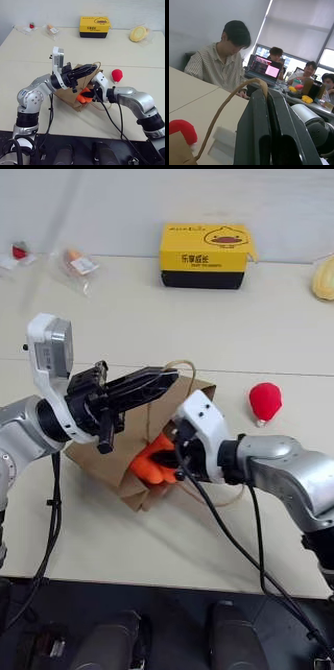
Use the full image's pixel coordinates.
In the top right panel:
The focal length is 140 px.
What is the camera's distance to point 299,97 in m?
1.21

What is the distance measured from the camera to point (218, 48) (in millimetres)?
971

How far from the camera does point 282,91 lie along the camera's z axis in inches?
49.74

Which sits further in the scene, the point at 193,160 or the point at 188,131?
the point at 188,131

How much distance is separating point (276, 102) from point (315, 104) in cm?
123.2

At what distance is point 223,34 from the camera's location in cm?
91.1

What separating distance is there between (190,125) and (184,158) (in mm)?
192

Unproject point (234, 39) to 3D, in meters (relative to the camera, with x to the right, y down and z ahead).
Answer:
(-0.113, -0.279, 0.869)

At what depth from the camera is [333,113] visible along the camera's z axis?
1.07m

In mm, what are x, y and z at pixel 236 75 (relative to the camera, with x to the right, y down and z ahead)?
(-126, -58, 1121)

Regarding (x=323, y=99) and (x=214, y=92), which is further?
(x=323, y=99)

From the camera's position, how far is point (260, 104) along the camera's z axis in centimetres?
7.0

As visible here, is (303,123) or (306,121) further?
(306,121)

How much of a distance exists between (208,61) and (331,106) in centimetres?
106.5

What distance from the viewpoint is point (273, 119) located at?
0.215ft

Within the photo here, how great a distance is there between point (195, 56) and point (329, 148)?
3.133ft

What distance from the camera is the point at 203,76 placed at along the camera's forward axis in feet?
3.31
